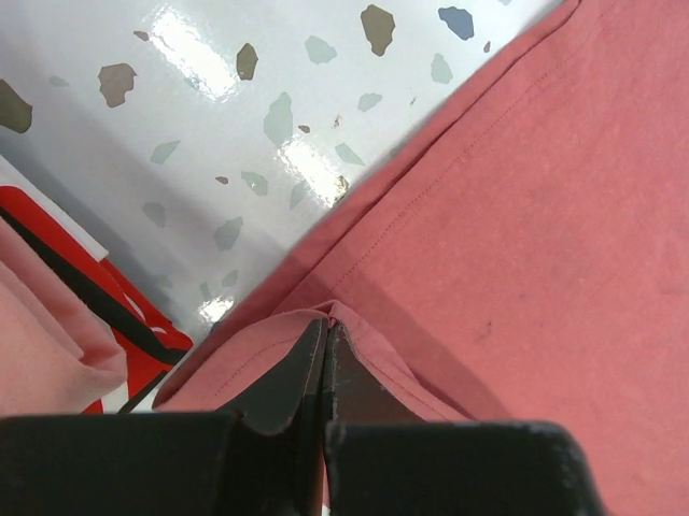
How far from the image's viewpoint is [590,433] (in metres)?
0.289

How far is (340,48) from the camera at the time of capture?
178 millimetres

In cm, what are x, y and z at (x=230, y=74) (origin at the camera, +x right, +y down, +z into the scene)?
(-4.9, -7.6, 16.9)

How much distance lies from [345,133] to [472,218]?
0.079m

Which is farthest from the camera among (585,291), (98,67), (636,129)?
(585,291)

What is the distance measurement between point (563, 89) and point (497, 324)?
129mm

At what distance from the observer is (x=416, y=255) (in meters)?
0.214

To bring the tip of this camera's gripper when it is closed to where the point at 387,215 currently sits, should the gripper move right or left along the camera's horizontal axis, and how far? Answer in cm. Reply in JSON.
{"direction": "right", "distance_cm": 2.5}

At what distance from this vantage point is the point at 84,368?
0.103 metres

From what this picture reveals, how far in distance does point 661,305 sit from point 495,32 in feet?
0.686

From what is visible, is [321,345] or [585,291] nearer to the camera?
[321,345]

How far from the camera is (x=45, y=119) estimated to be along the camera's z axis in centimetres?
15.7

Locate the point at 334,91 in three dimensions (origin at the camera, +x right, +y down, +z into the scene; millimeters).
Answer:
(-7, -74, 182)

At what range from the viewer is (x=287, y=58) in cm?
17.3

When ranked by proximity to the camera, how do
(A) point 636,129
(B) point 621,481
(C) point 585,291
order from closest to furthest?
(A) point 636,129 < (C) point 585,291 < (B) point 621,481

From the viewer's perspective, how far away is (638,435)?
305 millimetres

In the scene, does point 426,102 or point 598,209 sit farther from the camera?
point 598,209

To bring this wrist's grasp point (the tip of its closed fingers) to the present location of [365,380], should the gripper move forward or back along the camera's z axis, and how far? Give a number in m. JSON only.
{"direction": "back", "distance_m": 0.056}

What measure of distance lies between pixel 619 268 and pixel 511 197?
9.5 centimetres

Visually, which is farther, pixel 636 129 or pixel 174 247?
pixel 636 129

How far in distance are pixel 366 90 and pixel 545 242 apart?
0.426ft

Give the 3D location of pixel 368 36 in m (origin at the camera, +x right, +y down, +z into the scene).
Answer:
(0.007, -0.097, 0.179)

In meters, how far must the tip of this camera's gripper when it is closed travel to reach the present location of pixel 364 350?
0.065

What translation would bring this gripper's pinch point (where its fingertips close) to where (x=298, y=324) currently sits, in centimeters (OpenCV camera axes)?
(-1.6, 0.4, 4.1)

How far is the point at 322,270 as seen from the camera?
0.660ft

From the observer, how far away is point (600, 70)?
214mm

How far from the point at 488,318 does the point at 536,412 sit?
0.083m
